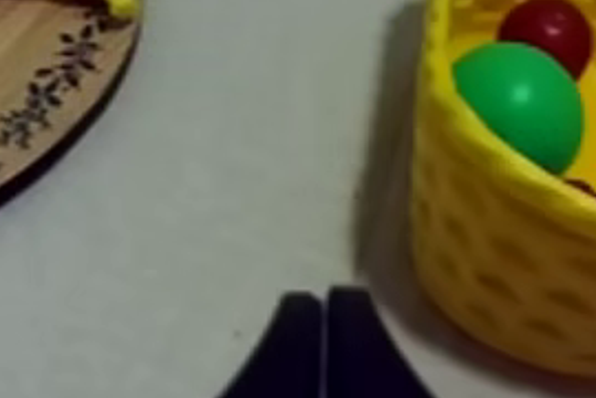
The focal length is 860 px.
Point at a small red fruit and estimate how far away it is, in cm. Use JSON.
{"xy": [546, 25], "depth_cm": 38.9}
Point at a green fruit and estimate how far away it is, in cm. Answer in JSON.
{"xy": [515, 85], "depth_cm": 33.2}
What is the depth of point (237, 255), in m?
0.311
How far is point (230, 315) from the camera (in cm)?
29.3
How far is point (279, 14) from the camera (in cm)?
40.8
